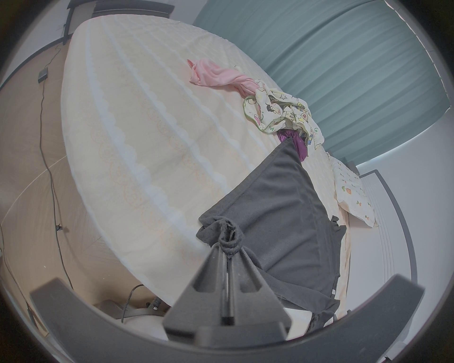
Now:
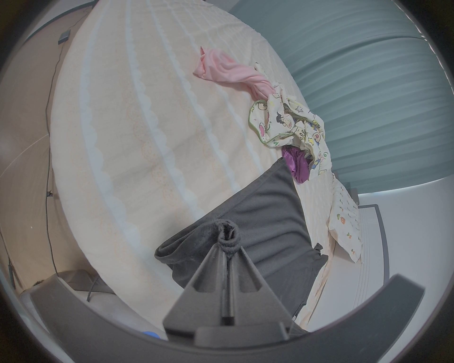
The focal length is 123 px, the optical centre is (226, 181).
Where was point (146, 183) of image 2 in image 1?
[180, 170]
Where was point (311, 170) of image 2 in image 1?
[308, 146]
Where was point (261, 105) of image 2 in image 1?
[250, 100]
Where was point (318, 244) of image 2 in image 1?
[333, 216]
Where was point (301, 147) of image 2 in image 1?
[294, 127]
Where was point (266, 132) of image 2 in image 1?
[261, 122]
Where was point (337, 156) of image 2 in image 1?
[327, 135]
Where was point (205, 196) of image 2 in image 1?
[231, 177]
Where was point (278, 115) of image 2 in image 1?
[267, 105]
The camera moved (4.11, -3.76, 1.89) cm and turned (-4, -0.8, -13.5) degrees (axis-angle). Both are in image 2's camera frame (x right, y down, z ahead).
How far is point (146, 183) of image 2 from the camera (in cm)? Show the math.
In image 1: (180, 170)
Lens distortion: too large to triangulate
Depth by eye ≈ 12.1 cm
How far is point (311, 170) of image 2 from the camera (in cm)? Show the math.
In image 1: (308, 146)
Lens distortion: too large to triangulate
Depth by eye ≈ 29.8 cm
